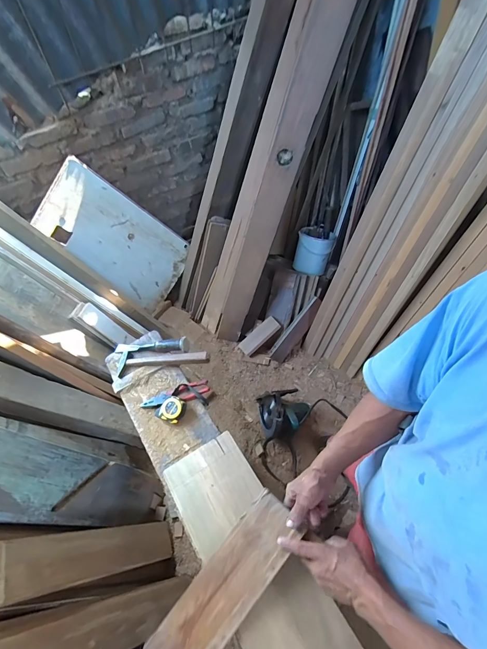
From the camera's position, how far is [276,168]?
124.2cm

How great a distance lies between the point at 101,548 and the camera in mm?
804

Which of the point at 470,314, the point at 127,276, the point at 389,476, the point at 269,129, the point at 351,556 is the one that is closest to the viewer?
the point at 470,314

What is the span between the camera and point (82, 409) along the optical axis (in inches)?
41.23

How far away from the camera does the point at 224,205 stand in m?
1.492

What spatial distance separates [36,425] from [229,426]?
0.738 metres

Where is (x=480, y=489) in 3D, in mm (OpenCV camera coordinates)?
(197, 139, 247)

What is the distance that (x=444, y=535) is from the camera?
0.975 feet

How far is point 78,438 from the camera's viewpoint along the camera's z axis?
1057 mm

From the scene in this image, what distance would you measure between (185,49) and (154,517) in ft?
5.448

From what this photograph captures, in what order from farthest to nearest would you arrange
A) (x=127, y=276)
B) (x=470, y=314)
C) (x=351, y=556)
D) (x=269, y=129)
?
(x=127, y=276) > (x=269, y=129) > (x=351, y=556) > (x=470, y=314)

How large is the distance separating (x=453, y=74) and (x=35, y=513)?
1702 mm

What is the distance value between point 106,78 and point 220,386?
3.980ft

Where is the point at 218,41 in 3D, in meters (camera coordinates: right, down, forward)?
(-0.090, -0.990, 1.239)

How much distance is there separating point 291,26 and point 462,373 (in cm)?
111.6

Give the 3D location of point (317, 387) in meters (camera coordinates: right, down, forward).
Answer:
(0.360, 0.320, 1.505)

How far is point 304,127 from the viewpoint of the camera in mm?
1175

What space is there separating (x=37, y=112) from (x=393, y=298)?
139.7 centimetres

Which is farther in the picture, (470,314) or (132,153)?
(132,153)

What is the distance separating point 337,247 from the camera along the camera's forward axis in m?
1.662

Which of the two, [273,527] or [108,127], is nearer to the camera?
[273,527]

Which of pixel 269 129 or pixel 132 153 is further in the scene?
pixel 132 153

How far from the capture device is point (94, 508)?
2.959 ft
